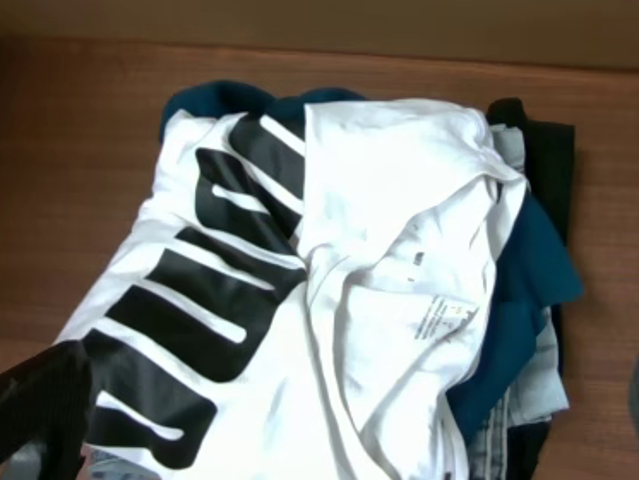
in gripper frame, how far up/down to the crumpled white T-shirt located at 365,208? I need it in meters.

Down 0.080 meters.

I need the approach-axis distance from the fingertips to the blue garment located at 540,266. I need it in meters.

About 0.205 meters.

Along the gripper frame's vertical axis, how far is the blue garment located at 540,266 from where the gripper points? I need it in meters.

Down 0.125 meters.

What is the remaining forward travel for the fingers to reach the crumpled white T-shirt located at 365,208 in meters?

About 0.196 meters.

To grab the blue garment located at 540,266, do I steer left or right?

Right.

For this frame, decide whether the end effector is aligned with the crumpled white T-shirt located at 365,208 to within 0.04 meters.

No.

